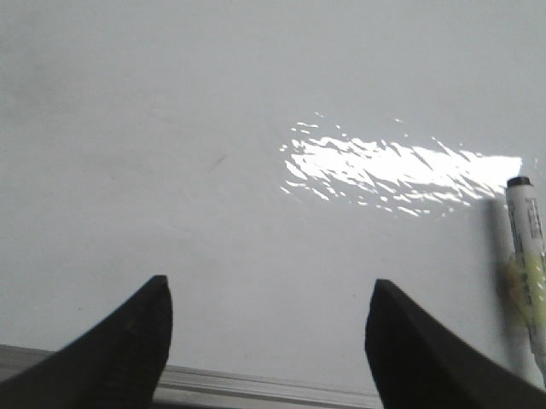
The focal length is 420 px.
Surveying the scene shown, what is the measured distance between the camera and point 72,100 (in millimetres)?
287

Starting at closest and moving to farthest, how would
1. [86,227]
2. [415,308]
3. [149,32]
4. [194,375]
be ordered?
[415,308]
[194,375]
[86,227]
[149,32]

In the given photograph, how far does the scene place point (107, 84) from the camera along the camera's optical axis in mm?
293

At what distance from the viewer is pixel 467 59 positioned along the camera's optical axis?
320 mm

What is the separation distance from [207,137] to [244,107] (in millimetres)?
34

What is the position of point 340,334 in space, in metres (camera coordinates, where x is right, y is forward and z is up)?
(0.041, 0.254, -0.088)

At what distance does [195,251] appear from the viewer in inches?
10.41

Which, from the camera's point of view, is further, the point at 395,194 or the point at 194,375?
the point at 395,194

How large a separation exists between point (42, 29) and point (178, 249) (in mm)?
188

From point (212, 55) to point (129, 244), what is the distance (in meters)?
0.146

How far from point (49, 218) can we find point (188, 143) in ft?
0.321

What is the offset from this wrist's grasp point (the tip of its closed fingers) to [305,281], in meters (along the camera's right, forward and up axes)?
(0.021, 0.147, -0.026)

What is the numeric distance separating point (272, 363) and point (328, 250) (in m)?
0.076

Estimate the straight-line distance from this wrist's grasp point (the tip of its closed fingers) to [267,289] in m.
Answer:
0.147

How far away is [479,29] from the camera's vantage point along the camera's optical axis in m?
0.329

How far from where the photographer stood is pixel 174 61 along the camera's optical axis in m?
0.302

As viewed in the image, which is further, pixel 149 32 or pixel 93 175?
pixel 149 32

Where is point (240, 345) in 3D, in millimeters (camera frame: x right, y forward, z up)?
(-20, 249, -93)

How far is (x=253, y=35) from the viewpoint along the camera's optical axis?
1.030 feet

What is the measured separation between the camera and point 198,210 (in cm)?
27.2

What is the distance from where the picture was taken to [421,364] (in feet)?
0.267

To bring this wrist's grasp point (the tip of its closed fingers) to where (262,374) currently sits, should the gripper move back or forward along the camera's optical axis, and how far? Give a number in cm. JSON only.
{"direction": "forward", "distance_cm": 12.8}

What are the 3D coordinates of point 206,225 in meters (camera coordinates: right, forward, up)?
(-0.043, 0.270, -0.024)

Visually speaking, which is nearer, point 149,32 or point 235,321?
point 235,321

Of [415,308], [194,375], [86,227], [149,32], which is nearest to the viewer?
[415,308]

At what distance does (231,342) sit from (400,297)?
0.560 ft

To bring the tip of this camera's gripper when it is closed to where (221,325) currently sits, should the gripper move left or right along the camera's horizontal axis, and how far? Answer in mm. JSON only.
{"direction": "left", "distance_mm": 31}
